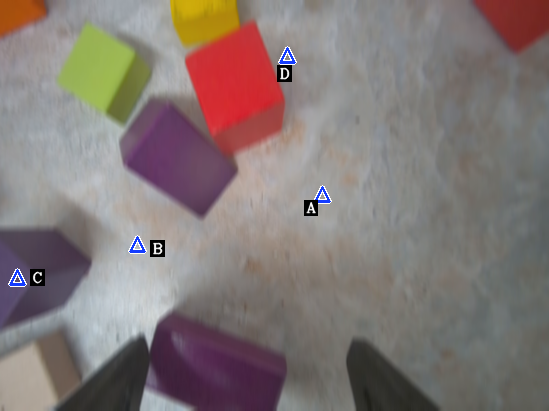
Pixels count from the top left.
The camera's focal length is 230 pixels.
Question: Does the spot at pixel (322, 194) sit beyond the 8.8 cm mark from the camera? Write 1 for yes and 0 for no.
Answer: 1

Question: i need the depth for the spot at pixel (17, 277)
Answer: 8.0 cm

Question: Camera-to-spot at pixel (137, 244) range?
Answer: 11.1 cm

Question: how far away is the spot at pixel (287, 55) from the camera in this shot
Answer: 11.6 cm

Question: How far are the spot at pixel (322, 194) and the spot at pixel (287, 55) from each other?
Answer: 6.5 cm

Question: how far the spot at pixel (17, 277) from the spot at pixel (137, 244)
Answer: 4.6 cm

